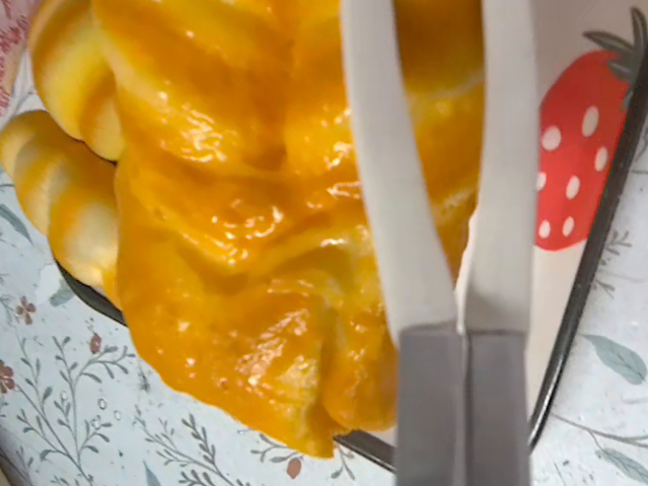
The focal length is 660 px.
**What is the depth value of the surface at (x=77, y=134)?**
Roughly 295mm

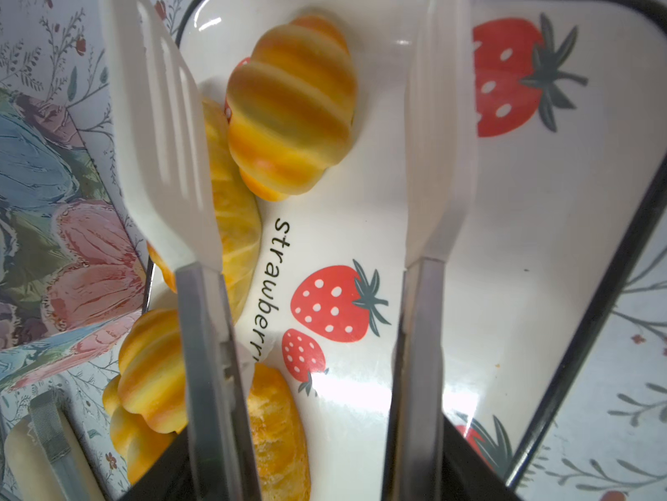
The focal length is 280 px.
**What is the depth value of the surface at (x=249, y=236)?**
Roughly 168mm

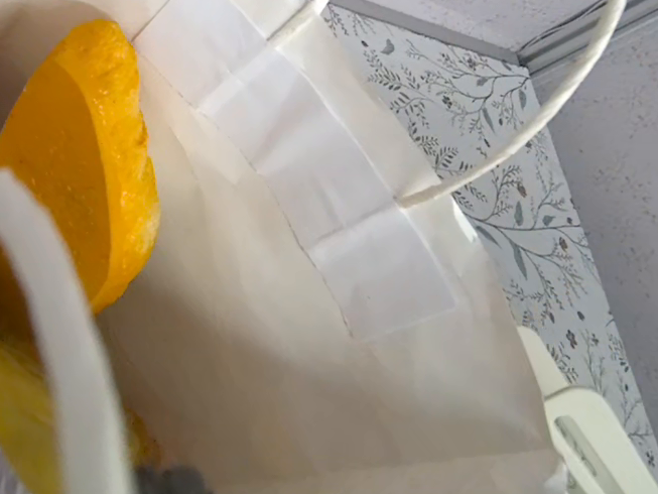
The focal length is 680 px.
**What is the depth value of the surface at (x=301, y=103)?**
Roughly 215mm

